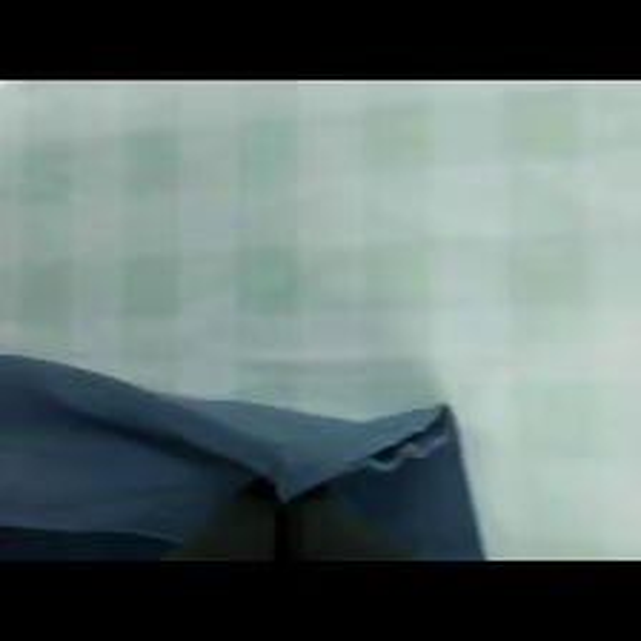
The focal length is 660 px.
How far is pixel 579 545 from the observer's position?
34.9cm

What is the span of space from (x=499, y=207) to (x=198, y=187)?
0.615 feet

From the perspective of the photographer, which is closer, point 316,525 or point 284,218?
point 316,525

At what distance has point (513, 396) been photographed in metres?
0.36

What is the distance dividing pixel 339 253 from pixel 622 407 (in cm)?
17.8

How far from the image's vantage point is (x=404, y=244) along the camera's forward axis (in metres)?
0.39

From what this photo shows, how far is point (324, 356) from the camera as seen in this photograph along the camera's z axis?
397 mm

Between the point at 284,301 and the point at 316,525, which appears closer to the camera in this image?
the point at 316,525

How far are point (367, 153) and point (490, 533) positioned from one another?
0.23 meters

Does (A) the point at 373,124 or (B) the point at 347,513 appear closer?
(B) the point at 347,513

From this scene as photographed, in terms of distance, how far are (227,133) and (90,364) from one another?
6.99 inches

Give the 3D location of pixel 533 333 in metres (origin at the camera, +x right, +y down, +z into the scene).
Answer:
(0.142, -0.013, 0.365)

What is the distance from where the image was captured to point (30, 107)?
46.8cm

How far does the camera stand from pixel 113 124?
0.45 meters

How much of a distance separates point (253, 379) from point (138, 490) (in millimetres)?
96

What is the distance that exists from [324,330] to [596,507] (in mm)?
177

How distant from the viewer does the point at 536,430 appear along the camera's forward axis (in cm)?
36.0

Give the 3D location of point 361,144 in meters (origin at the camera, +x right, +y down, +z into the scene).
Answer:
(0.051, -0.129, 0.400)

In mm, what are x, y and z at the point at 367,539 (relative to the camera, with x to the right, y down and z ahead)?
(19, 40, 141)

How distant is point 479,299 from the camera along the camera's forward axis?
0.37 metres

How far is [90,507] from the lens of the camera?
1.240 feet
